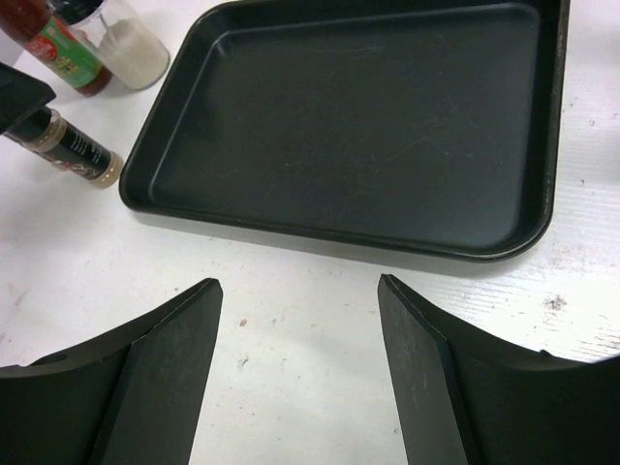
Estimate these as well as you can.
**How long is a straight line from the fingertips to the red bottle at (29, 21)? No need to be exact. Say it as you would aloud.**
seventeen inches

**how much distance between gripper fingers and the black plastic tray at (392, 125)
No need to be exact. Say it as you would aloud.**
eight inches

